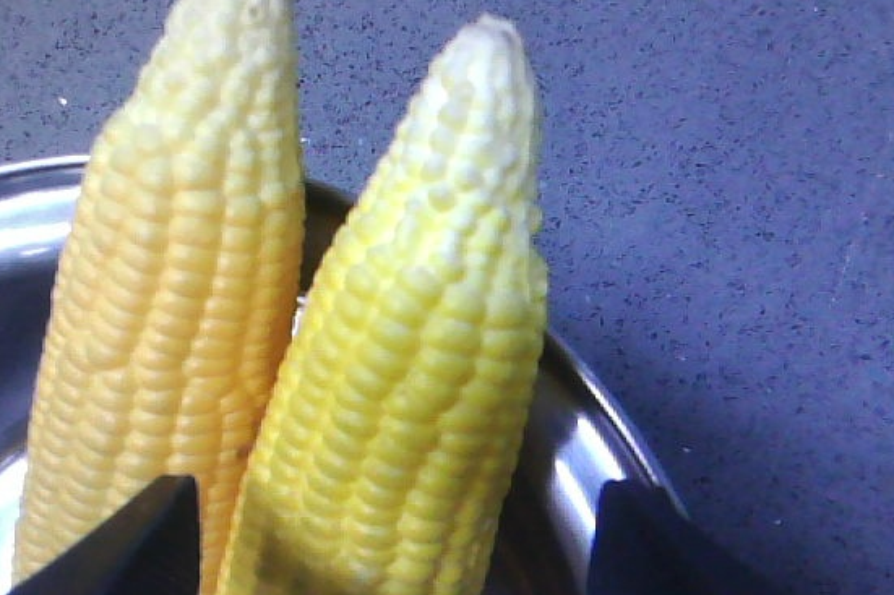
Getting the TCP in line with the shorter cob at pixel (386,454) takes 0.1 in left and 0.4 in up.
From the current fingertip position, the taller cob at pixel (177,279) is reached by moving 1.5 in left, 1.2 in up and 1.2 in forward.
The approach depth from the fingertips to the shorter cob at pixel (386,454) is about 0.4 in.
